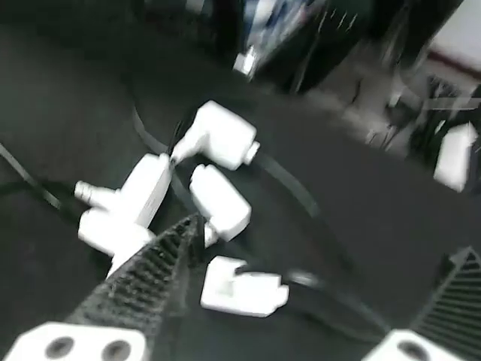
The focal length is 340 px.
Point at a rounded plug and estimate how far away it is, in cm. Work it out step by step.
Position in the image: (219, 201)
Edge pixels: (206, 166), (235, 236)
Span in the image = √((235 − 206)² + (236 − 166)²) = 76 px
True span ≈ 5.7 cm
Distance = focal length × true span ÷ span in the image = 340 × 5.7 ÷ 76 = 25.5 cm
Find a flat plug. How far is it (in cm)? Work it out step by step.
Position in the image: (243, 289)
Edge pixels: (204, 280), (288, 297)
Span in the image = √((288 − 204)² + (297 − 280)²) = 86 px
True span ≈ 5.9 cm
Distance = focal length × true span ÷ span in the image = 340 × 5.9 ÷ 86 = 23.3 cm
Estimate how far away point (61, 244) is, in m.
0.245
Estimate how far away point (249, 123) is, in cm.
30.3
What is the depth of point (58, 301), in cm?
22.9
